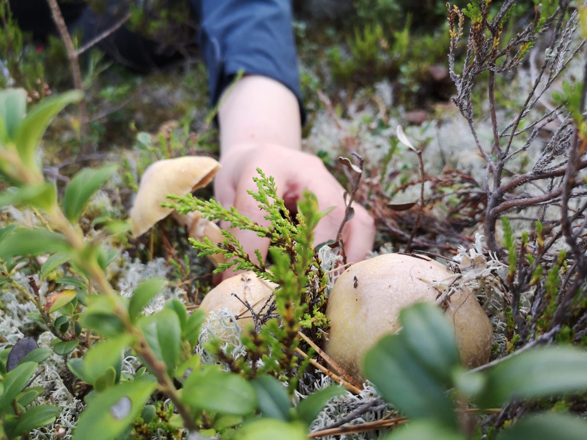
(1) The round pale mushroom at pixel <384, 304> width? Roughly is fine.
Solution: 3 inches.
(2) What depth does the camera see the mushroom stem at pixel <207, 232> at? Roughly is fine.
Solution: 13 inches.
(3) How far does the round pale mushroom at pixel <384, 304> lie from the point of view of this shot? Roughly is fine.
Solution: 9 inches.
